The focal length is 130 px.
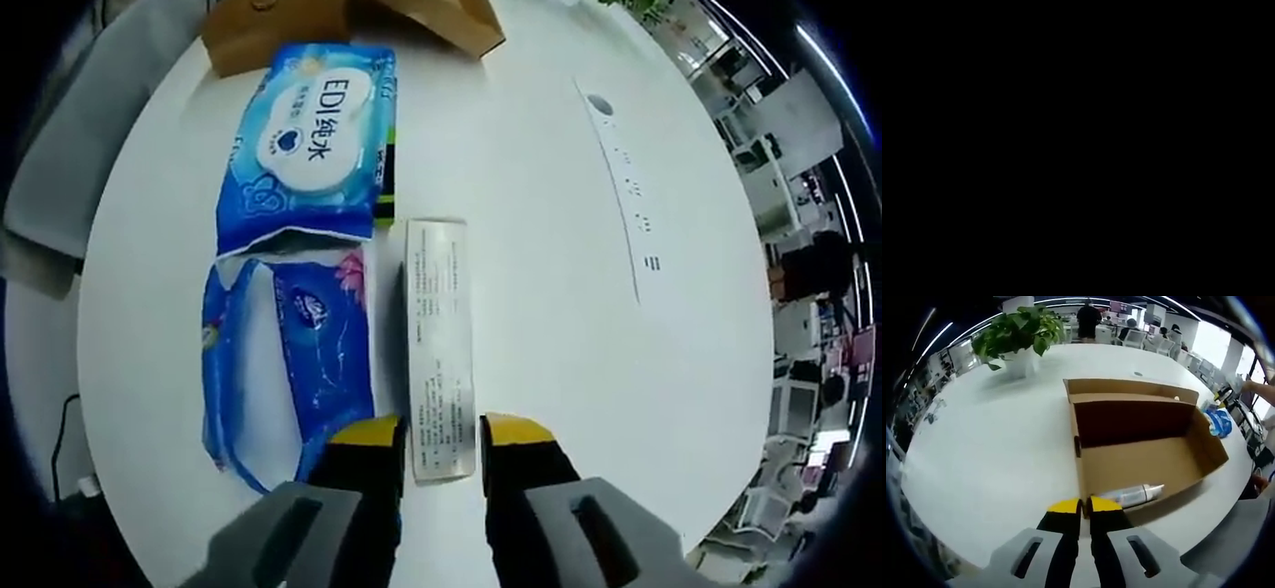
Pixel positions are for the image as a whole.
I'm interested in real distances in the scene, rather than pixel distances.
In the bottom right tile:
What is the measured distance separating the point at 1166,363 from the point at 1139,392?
66.1cm

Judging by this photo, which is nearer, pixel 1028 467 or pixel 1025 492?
pixel 1025 492

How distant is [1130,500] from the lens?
16.0 cm

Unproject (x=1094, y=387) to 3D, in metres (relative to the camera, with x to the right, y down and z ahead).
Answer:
(0.024, -0.143, 0.321)

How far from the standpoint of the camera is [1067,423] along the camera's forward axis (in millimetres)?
284

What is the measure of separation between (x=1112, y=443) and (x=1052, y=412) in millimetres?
164

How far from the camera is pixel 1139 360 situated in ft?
1.955

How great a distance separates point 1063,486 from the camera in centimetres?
20.1

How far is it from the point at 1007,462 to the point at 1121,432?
0.234 metres

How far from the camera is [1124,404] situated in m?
0.198

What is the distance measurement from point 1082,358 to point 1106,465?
0.570 meters

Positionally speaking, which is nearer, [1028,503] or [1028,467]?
[1028,503]

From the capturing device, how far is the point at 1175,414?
0.736ft

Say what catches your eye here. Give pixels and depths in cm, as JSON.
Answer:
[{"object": "open shoe box", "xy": [1140, 448], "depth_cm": 24.4}]

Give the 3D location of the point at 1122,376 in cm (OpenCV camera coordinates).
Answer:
(14.3, -24.6, 43.5)

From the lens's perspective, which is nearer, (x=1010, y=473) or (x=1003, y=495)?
(x=1003, y=495)

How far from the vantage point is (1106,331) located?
6.725ft

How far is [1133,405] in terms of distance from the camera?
7.93 inches
